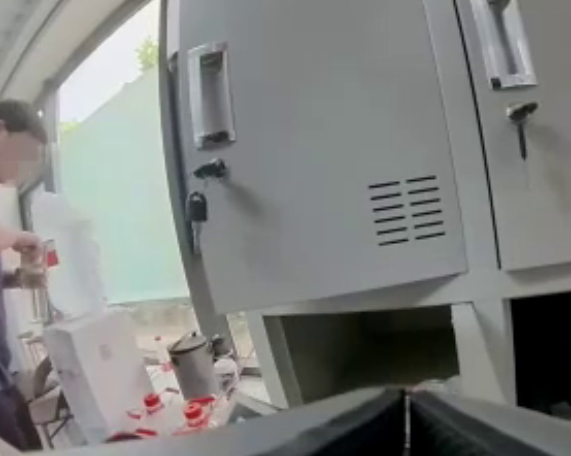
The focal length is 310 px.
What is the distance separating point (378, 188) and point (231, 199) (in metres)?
0.144

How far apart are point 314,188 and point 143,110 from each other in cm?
184.3

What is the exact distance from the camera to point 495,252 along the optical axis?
247 mm

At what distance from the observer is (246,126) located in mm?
313

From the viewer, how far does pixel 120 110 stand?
6.400 ft

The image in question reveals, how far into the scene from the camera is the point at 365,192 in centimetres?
29.7

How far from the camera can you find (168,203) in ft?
5.648

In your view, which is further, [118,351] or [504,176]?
[118,351]

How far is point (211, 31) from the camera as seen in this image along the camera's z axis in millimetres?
319

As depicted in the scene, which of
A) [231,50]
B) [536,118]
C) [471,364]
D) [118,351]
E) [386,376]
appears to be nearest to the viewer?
[536,118]

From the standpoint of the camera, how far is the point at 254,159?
1.026ft

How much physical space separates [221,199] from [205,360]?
1.181 m

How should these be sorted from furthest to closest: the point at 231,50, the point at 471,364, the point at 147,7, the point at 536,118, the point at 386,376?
the point at 147,7 > the point at 386,376 > the point at 231,50 > the point at 471,364 > the point at 536,118

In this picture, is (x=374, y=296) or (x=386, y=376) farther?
(x=386, y=376)

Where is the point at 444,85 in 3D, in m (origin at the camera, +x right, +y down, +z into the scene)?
(0.144, -0.142, 0.259)

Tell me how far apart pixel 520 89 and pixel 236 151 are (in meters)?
0.275

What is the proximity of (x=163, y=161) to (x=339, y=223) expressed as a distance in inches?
56.75

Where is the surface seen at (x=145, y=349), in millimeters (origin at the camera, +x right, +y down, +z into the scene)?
(-851, 688, 1826)

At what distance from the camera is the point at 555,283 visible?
214 millimetres

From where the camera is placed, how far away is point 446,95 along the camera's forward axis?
25.9 centimetres

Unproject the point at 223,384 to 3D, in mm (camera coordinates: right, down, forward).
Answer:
(-283, 634, 1261)

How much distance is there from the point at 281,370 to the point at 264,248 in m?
0.204

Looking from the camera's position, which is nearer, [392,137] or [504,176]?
[504,176]
